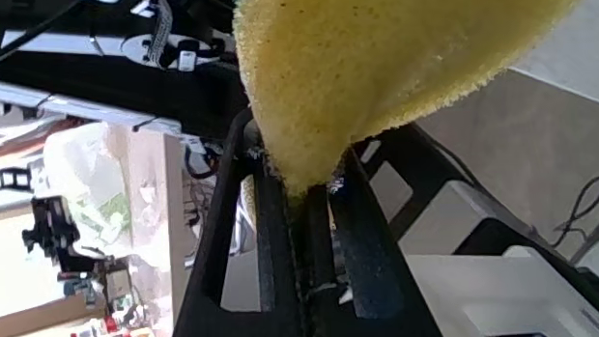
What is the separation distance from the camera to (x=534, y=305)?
1.642 feet

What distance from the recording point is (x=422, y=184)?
2.104 feet

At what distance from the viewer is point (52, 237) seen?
2524mm

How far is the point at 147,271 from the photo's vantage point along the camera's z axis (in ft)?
5.831

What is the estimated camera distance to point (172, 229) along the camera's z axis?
150.0 centimetres

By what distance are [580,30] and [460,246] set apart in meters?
0.220

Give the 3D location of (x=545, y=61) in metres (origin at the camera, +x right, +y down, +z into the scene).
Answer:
(0.182, -0.081, 0.493)

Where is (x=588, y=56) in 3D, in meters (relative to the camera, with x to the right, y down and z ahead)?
(0.200, -0.079, 0.462)

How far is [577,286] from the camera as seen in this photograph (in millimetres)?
564

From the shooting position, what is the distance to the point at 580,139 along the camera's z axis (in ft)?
4.898

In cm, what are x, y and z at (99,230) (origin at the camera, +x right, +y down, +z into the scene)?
(-59.6, 18.4, 182.5)

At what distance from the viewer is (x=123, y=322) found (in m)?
1.987

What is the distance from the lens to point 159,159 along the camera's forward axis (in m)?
1.428
